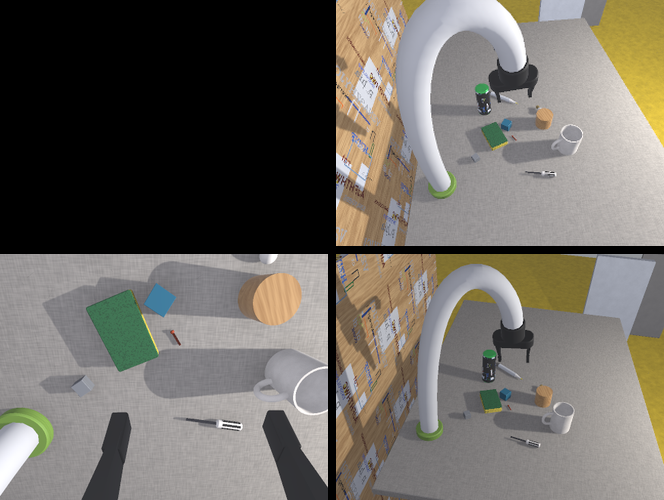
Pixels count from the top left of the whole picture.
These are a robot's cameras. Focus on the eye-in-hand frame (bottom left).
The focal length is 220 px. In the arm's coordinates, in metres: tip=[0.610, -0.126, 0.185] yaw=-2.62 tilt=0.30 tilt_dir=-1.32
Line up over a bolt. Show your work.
Bolt: pixel (175, 337)
Going straight down, the gripper lands at: (173, 339)
Error right in the picture ≈ 0.002 m
Error up in the picture ≈ 0.004 m
Picture right, in the arm's axes = (cos(yaw), sin(yaw)) = (cos(-2.62), sin(-2.62)) = (-0.867, -0.498)
Picture up, in the arm's axes = (-sin(yaw), cos(yaw)) = (0.498, -0.867)
Move = error right * picture right + error up * picture up = 0.002 * (-0.867, -0.498) + 0.004 * (0.498, -0.867) = (0.000, -0.004) m
New position = tip + move = (0.610, -0.126) + (0.000, -0.004) = (0.610, -0.130) m
Length of the move = sqrt(0.000^2 + (-0.004)^2) = 0.004 m
Already lined up (within 0.02 m)? 0.004 < 0.02, so yes
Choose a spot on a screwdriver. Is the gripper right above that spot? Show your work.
Screwdriver: pixel (221, 423)
Going straight down, the gripper lands at: (173, 339)
Error right in the picture ≈ 0.078 m
Error up in the picture ≈ -0.150 m
Picture right, in the arm's axes = (cos(yaw), sin(yaw)) = (cos(-2.62), sin(-2.62)) = (-0.867, -0.498)
Picture up, in the arm's axes = (-sin(yaw), cos(yaw)) = (0.498, -0.867)
Move = error right * picture right + error up * picture up = 0.078 * (-0.867, -0.498) + (-0.150) * (0.498, -0.867) = (-0.142, 0.091) m
New position = tip + move = (0.610, -0.126) + (-0.142, 0.091) = (0.468, -0.035) m
Length of the move = sqrt((-0.142)^2 + 0.091^2) = 0.169 m
Lined up (within 0.02 m)? 0.169 >= 0.02, so no
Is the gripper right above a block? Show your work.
Block: pixel (160, 300)
Going straight down, the gripper lands at: (173, 339)
Error right in the picture ≈ -0.018 m
Error up in the picture ≈ 0.059 m
Picture right, in the arm's axes = (cos(yaw), sin(yaw)) = (cos(-2.62), sin(-2.62)) = (-0.867, -0.498)
Picture up, in the arm's axes = (-sin(yaw), cos(yaw)) = (0.498, -0.867)
Move = error right * picture right + error up * picture up = -0.018 * (-0.867, -0.498) + 0.059 * (0.498, -0.867) = (0.045, -0.042) m
New position = tip + move = (0.610, -0.126) + (0.045, -0.042) = (0.655, -0.168) m
Length of the move = sqrt(0.045^2 + (-0.042)^2) = 0.062 m
Lined up (within 0.02 m)? 0.062 >= 0.02, so no
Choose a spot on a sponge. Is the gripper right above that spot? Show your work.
Sponge: pixel (124, 330)
Going straight down, the gripper lands at: (173, 339)
Error right in the picture ≈ -0.070 m
Error up in the picture ≈ 0.021 m
Picture right, in the arm's axes = (cos(yaw), sin(yaw)) = (cos(-2.62), sin(-2.62)) = (-0.867, -0.498)
Picture up, in the arm's axes = (-sin(yaw), cos(yaw)) = (0.498, -0.867)
Move = error right * picture right + error up * picture up = -0.070 * (-0.867, -0.498) + 0.021 * (0.498, -0.867) = (0.071, 0.017) m
New position = tip + move = (0.610, -0.126) + (0.071, 0.017) = (0.681, -0.109) m
Length of the move = sqrt(0.071^2 + 0.017^2) = 0.073 m
Lined up (within 0.02 m)? 0.073 >= 0.02, so no
